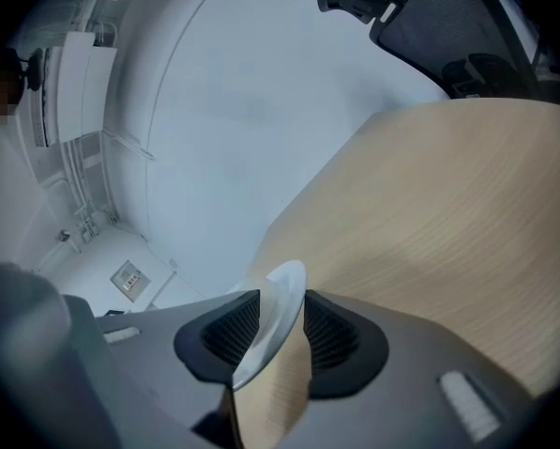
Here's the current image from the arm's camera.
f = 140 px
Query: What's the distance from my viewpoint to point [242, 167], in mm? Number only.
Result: 873
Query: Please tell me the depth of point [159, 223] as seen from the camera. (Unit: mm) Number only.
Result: 1513
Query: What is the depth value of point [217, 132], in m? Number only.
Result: 0.784
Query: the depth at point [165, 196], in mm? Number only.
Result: 1230
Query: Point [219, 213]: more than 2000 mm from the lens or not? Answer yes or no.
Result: no
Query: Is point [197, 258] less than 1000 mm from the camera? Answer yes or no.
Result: no
